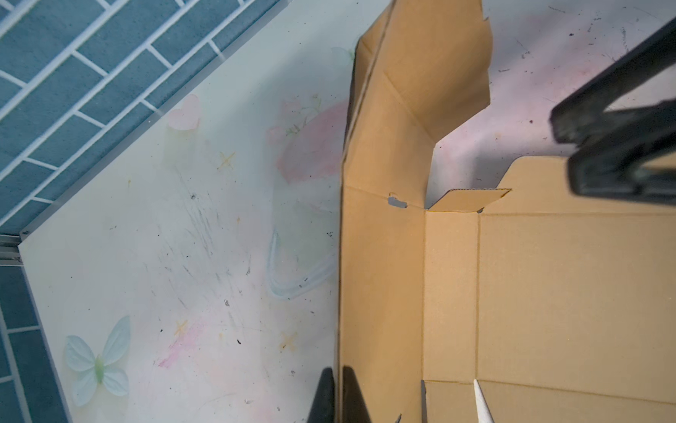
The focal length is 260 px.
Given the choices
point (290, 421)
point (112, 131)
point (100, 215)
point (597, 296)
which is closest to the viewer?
point (597, 296)

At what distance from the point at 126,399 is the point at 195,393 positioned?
9.8 centimetres

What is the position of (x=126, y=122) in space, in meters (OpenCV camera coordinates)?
(-0.311, -0.121, 0.385)

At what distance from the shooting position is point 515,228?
0.213 meters

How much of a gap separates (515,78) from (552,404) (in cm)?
28.3

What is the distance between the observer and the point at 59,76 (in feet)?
0.990

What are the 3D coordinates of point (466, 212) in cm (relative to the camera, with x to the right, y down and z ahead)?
(10.9, 0.2, 22.0)

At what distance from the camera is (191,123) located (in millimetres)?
357

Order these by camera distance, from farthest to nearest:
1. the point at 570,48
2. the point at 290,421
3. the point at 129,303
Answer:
the point at 129,303, the point at 570,48, the point at 290,421

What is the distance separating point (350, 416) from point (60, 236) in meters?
0.504

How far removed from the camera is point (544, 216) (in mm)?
210

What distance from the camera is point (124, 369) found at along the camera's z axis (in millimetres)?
304

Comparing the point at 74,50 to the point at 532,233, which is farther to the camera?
the point at 74,50

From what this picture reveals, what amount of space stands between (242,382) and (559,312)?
30.6 cm

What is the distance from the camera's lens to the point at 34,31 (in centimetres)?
26.6

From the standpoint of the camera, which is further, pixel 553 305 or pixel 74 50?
pixel 74 50

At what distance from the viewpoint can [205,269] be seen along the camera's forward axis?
309 mm

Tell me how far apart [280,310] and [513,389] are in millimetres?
221

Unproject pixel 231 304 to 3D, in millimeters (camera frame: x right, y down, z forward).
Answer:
(-125, 102, 293)

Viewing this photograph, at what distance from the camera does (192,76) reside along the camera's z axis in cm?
39.3

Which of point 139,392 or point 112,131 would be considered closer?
point 139,392

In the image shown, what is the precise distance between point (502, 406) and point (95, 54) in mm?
526

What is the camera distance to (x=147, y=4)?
0.304m
